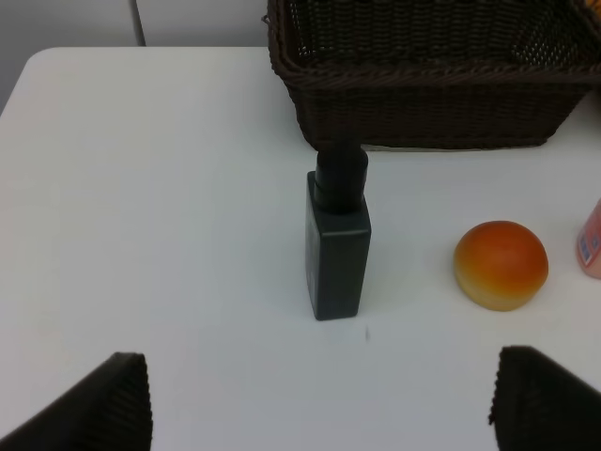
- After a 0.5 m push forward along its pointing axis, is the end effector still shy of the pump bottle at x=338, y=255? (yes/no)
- No.
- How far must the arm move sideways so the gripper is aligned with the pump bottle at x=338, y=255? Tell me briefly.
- Approximately 0.019 m to the right.
